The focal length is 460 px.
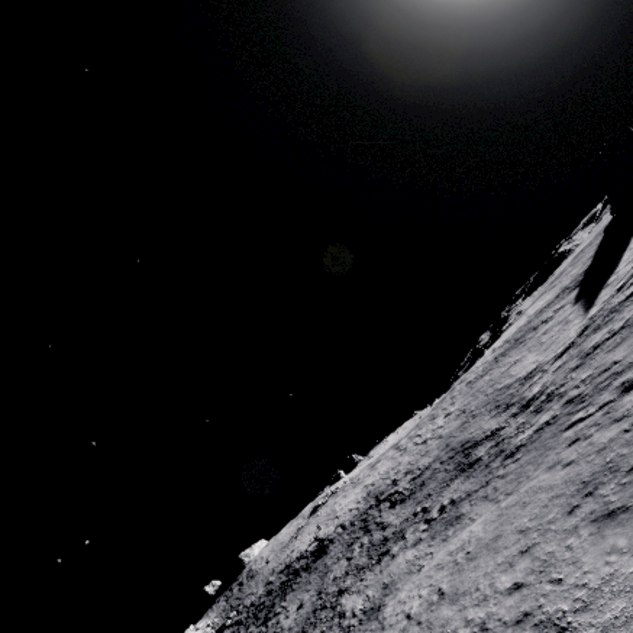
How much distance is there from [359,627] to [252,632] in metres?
22.1

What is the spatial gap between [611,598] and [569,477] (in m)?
4.76

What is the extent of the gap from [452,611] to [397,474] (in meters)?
24.8

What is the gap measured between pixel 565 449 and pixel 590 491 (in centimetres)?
317

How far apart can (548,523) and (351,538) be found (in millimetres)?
23962

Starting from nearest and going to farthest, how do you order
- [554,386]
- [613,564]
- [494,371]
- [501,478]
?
1. [613,564]
2. [501,478]
3. [554,386]
4. [494,371]

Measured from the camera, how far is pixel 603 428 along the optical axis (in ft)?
36.8

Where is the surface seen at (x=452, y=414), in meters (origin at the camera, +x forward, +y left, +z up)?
(35.39, -10.46, -7.75)

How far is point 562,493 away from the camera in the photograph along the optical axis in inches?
409

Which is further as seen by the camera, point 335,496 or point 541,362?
point 335,496

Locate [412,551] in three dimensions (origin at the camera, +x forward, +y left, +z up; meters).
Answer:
(18.94, -4.05, -10.01)

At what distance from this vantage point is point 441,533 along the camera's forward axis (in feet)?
56.8

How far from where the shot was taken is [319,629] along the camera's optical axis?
840 inches

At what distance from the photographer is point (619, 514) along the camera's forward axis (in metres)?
7.81

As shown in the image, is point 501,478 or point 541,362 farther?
point 541,362

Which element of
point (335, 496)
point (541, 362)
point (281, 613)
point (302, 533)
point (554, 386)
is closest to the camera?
point (554, 386)

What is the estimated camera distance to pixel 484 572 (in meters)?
10.7

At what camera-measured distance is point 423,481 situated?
2715cm

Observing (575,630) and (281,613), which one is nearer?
(575,630)

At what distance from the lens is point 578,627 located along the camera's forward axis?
6416 millimetres

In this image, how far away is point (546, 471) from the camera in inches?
484

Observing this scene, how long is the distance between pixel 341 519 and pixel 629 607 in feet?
122

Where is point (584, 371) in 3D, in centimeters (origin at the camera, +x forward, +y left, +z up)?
(1639, -939, -202)
